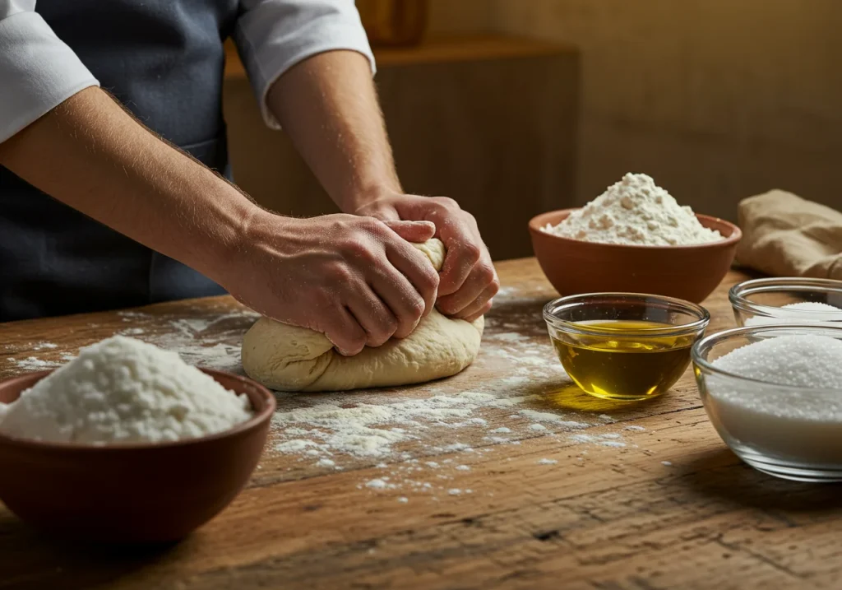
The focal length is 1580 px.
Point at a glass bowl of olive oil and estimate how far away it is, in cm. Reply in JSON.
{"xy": [625, 341], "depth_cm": 125.4}
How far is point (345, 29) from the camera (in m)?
1.636
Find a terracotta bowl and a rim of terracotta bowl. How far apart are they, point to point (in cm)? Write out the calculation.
Terracotta bowl: pixel (633, 263), depth ≈ 144.6 cm
Rim of terracotta bowl: pixel (636, 246), depth ≈ 143.8 cm
Offset across the image ≈ 1.5 cm
Depth offset = 144.6 - 143.8 = 0.8 cm
Straight-line distance = √(offset across the image² + depth offset²) = √(1.5² + 0.8²) = 1.7 cm
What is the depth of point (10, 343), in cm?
138.7
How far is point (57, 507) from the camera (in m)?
0.986
